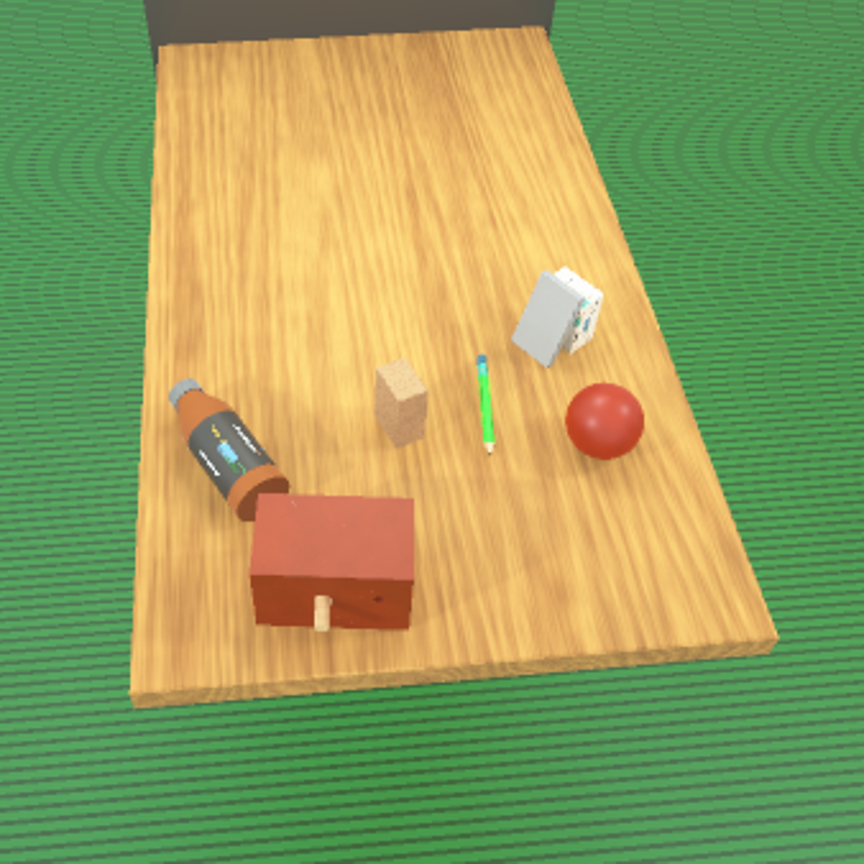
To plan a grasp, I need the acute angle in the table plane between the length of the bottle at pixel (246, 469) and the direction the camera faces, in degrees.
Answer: approx. 41 deg
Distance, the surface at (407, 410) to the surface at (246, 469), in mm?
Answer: approx. 146 mm
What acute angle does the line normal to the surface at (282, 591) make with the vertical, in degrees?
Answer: approx. 90 deg
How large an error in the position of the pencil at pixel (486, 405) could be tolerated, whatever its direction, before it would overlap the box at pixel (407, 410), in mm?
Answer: approx. 52 mm
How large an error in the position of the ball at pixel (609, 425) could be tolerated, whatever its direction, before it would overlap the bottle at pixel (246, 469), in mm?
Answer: approx. 244 mm
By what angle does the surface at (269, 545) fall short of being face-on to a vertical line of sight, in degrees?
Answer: approx. 0 deg
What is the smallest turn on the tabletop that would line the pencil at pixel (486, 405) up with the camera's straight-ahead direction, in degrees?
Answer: approx. 7 deg
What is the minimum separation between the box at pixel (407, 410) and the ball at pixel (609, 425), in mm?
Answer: approx. 121 mm
